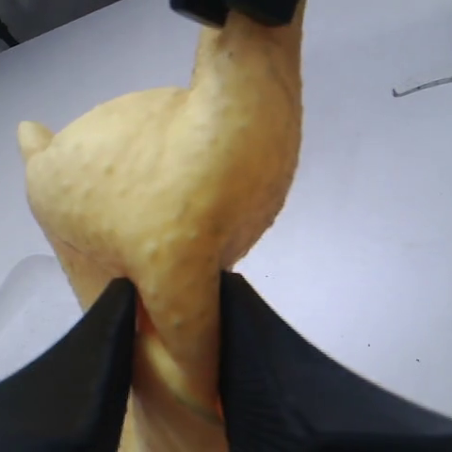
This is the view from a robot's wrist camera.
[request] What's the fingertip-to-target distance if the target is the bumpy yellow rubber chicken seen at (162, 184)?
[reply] 0.05 m.
